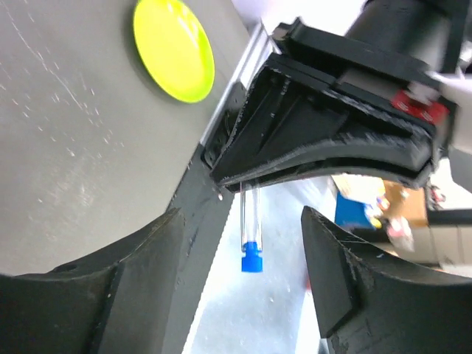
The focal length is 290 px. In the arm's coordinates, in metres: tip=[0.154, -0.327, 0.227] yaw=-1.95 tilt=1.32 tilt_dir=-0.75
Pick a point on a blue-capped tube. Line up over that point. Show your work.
Blue-capped tube: at (251, 220)
Going straight down, the gripper lands at: (59, 231)
Offset right in the picture: about 0.025 m
Offset up in the picture: about -0.001 m
Picture right, in the arm's axes = (cos(yaw), sin(yaw)) = (cos(-1.95), sin(-1.95)) = (-0.370, -0.929)
Picture up, in the arm's axes = (-sin(yaw), cos(yaw)) = (0.929, -0.370)
Move = offset right * picture right + offset up * picture up = 0.025 * (-0.370, -0.929) + (-0.001) * (0.929, -0.370) = (-0.010, -0.023) m
Goal = tip + move = (0.154, -0.327) + (-0.010, -0.023) = (0.144, -0.350) m
Length of the move = sqrt((-0.010)^2 + (-0.023)^2) = 0.025 m
Lined up to begin with (within 0.02 m)? 0.025 >= 0.02, so no
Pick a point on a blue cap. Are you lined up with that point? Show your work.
Blue cap: at (251, 262)
Going straight down, the gripper lands at: (59, 231)
Offset right in the picture: about 0.022 m
Offset up in the picture: about -0.025 m
Picture right, in the arm's axes = (cos(yaw), sin(yaw)) = (cos(-1.95), sin(-1.95)) = (-0.370, -0.929)
Picture up, in the arm's axes = (-sin(yaw), cos(yaw)) = (0.929, -0.370)
Move = offset right * picture right + offset up * picture up = 0.022 * (-0.370, -0.929) + (-0.025) * (0.929, -0.370) = (-0.031, -0.011) m
Goal = tip + move = (0.154, -0.327) + (-0.031, -0.011) = (0.123, -0.338) m
Length of the move = sqrt((-0.031)^2 + (-0.011)^2) = 0.033 m
Lined up (within 0.02 m)? 0.033 >= 0.02, so no
